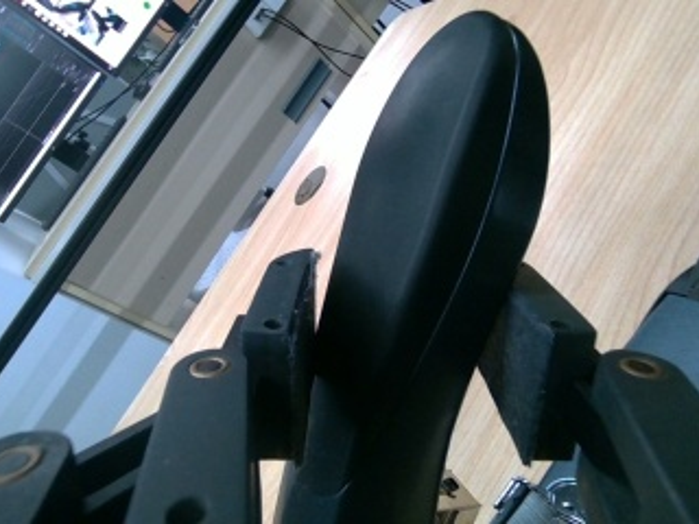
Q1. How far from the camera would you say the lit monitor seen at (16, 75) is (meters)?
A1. Maybe 1.544 meters.

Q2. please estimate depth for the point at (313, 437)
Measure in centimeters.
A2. Roughly 9.0 centimeters.

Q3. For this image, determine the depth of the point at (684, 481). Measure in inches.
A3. Roughly 2.0 inches.

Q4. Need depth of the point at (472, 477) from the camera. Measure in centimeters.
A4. Somewhere near 20.7 centimeters.

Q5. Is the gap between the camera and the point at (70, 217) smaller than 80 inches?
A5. Yes.

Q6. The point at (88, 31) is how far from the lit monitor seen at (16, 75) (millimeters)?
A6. Somewhere around 276 millimeters.

